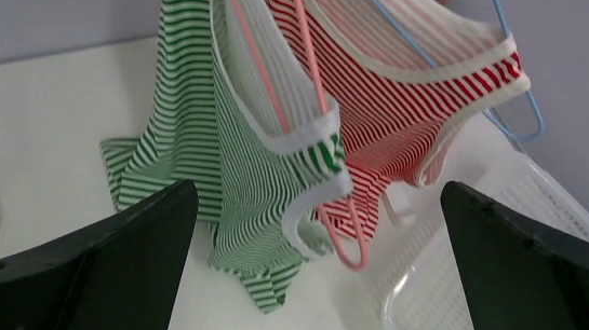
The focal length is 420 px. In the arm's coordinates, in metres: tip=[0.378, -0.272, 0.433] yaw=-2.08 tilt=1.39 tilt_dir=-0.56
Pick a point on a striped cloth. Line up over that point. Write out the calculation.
Striped cloth: at (404, 109)
Going straight down, the gripper lands at: (215, 318)
Offset right in the image ≈ 0.140 m
Offset up in the image ≈ 0.178 m
Image right, in the arm's axes = (cos(yaw), sin(yaw)) = (cos(-2.08), sin(-2.08)) = (-0.487, -0.873)
Image up, in the arm's axes = (-sin(yaw), cos(yaw)) = (0.873, -0.487)
Move = offset right × image right + offset up × image up = 0.140 × (-0.487, -0.873) + 0.178 × (0.873, -0.487) = (0.087, -0.209) m
Goal = tip + move = (0.378, -0.272) + (0.087, -0.209) = (0.465, -0.481) m
Distance to move = √(0.087² + (-0.209)²) = 0.226 m
Lined up before the move (within 0.02 m)? 0.226 ≥ 0.02, so no
